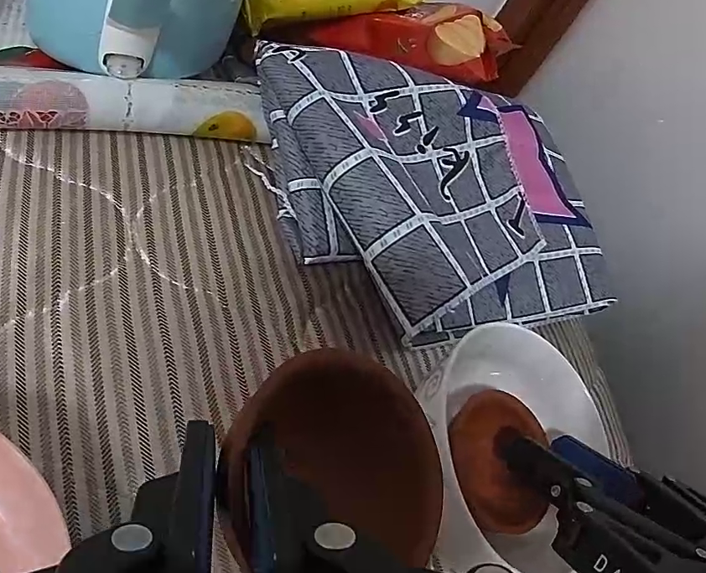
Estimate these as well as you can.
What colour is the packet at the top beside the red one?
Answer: Bright yellow
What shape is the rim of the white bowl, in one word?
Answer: Round
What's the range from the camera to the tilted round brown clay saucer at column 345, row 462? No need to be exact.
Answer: Roughly 14 centimeters
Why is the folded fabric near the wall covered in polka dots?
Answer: It has a grid pattern, not polka dots.
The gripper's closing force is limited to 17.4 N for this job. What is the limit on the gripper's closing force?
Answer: The closing force is limited to 17.4 N.
